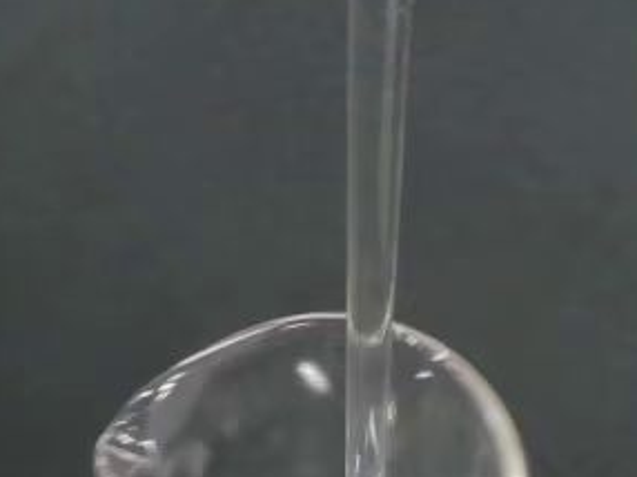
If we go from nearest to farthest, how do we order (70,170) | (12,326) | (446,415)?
1. (446,415)
2. (12,326)
3. (70,170)

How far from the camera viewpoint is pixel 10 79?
16.91 inches

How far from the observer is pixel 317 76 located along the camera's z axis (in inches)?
16.62

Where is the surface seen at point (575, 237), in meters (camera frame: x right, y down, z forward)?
(0.070, 0.000, 0.379)

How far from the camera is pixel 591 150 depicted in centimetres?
39.8

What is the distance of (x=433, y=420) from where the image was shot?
0.252m

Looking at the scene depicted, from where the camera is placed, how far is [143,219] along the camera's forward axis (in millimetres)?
391

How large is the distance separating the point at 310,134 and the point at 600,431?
0.124m

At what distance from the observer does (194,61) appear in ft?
1.408

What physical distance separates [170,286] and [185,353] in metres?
0.023

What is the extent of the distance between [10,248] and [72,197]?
25 millimetres

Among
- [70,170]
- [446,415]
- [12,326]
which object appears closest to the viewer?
[446,415]

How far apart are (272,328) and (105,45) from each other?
0.695 ft

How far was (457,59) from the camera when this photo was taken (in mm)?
423

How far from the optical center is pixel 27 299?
376 mm

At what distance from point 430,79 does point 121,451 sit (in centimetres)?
20.8

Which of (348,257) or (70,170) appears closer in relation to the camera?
(348,257)

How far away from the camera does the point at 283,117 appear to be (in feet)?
1.353

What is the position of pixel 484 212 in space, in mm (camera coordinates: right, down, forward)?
(46, -7, 386)

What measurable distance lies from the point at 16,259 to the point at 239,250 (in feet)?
0.211

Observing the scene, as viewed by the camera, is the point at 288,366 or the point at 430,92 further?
the point at 430,92

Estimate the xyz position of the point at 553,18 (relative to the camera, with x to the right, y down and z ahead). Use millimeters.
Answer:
(72, -68, 431)

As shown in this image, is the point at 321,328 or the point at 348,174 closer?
the point at 321,328
